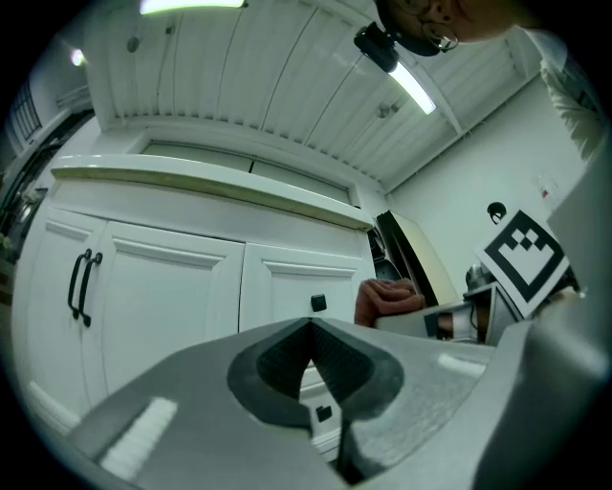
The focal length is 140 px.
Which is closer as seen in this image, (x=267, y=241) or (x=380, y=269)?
(x=267, y=241)

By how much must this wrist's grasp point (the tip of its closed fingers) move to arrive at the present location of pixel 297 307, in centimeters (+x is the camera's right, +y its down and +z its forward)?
(-2.3, 6.4, 14.8)

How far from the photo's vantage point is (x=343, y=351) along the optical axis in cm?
6.9

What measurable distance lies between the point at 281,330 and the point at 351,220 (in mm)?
352

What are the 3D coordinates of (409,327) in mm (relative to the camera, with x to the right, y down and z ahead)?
(95, 76, 105)

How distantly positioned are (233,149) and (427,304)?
3284mm

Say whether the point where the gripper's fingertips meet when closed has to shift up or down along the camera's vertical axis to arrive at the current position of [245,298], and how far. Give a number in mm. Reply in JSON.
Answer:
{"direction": "down", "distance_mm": 34}

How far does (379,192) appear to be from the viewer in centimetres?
267.1

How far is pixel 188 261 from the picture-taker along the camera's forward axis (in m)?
0.203

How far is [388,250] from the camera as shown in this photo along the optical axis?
179.9 centimetres

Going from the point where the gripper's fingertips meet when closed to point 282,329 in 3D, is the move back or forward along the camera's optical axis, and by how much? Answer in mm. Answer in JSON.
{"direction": "back", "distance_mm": 23}

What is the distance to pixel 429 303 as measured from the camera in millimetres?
1248

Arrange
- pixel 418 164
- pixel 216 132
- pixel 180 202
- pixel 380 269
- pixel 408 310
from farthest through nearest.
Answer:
pixel 418 164, pixel 216 132, pixel 380 269, pixel 180 202, pixel 408 310

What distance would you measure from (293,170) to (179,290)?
2.400m

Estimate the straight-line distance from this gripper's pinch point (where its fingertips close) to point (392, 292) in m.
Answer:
0.086

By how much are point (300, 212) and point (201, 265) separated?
9.35 inches

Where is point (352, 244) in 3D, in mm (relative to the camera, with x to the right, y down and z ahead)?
(128, -3, 388)

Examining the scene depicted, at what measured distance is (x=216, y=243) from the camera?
233mm

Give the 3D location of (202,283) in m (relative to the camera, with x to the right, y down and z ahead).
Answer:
(-0.170, 0.063, 0.203)

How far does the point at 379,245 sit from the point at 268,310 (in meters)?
1.244

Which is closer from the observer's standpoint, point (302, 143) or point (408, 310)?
point (408, 310)

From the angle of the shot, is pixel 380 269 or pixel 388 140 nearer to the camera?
pixel 380 269

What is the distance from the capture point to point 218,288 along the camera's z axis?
209mm

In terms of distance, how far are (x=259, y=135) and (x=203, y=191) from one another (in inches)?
88.55

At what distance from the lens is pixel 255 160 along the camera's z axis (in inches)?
77.14

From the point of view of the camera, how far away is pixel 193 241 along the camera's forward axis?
21.5 cm

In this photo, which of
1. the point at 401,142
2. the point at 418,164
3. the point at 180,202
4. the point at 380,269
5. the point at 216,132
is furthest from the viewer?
the point at 418,164
